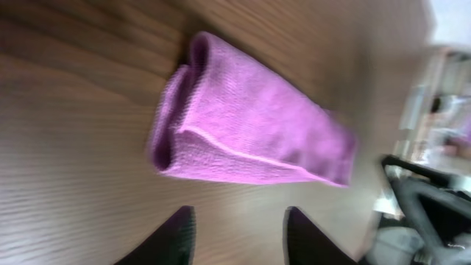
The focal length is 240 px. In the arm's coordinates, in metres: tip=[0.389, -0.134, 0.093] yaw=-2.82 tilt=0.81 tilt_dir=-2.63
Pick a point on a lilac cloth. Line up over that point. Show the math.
Lilac cloth: pixel (243, 132)
Where the gripper would land: (127, 148)
Gap right in the image: about 0.091 m
Gap up in the image: about -0.004 m
Image right, in the arm's axes = (cos(yaw), sin(yaw)) = (cos(-2.82), sin(-2.82)) = (-0.949, -0.316)
Image up, in the arm's axes = (-sin(yaw), cos(yaw)) = (0.316, -0.949)
Move = gap right * image right + gap up * image up = 0.091 * (-0.949, -0.316) + (-0.004) * (0.316, -0.949) = (-0.088, -0.025) m
New position = tip + move = (0.389, -0.134) + (-0.088, -0.025) = (0.301, -0.159) m
Distance to move = sqrt((-0.088)^2 + (-0.025)^2) = 0.091 m
Lined up to begin with (within 0.02 m)? 0.091 >= 0.02, so no
